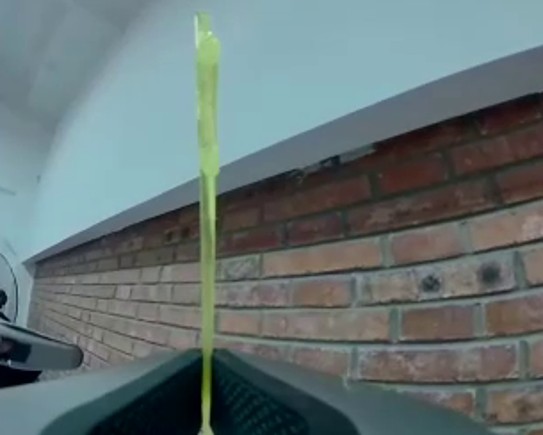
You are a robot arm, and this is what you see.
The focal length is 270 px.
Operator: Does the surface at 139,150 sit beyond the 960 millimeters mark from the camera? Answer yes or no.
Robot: No
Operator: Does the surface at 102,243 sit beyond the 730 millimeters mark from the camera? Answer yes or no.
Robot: Yes
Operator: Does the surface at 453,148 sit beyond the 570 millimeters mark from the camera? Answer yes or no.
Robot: No
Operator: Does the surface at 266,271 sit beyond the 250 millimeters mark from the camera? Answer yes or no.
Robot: Yes
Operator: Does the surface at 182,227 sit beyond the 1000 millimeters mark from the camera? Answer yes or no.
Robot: No
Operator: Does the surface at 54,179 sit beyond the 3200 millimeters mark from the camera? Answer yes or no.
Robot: No
